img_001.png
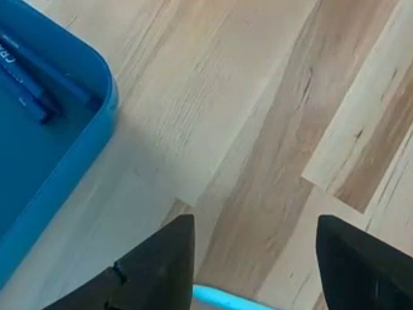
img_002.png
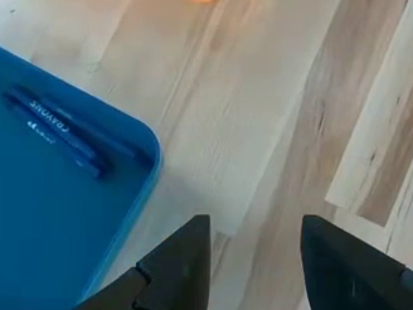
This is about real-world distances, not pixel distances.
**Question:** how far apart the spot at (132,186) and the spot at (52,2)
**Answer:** I'd say 0.143 meters.

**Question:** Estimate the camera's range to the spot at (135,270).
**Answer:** Roughly 0.074 meters from the viewpoint.

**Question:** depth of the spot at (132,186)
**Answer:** 0.273 meters, roughly.

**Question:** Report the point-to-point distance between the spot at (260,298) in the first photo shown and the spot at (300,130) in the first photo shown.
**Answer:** Roughly 0.102 meters.

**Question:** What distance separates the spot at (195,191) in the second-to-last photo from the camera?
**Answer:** Close to 0.239 meters.

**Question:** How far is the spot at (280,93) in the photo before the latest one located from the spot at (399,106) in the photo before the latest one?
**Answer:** Around 0.075 meters.

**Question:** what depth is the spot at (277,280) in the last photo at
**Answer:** 0.260 meters.

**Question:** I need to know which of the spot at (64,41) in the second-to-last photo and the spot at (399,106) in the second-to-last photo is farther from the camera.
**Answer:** The spot at (399,106) in the second-to-last photo, it's more distant.

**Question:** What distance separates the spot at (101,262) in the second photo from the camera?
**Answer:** It's 0.261 meters away.

